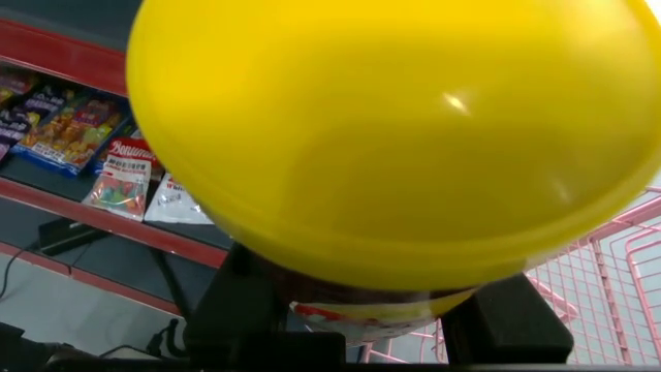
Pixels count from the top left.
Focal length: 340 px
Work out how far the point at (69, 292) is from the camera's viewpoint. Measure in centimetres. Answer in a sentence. The range from the camera to the point at (69, 292) is 105.4 centimetres.
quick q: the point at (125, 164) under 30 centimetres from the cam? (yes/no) no
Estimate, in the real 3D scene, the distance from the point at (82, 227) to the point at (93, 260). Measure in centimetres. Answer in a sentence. The segment joining the point at (82, 227) and the point at (93, 260) has a length of 11.3 centimetres.
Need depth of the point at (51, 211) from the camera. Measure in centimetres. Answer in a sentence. From the lens, the point at (51, 211) is about 70.2 centimetres away.
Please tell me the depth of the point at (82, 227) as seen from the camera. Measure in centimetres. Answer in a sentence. The camera is separated from the point at (82, 227) by 104.2 centimetres.
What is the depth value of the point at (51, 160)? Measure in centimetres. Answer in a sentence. From the viewpoint of this photo, the point at (51, 160) is 68.9 centimetres away.
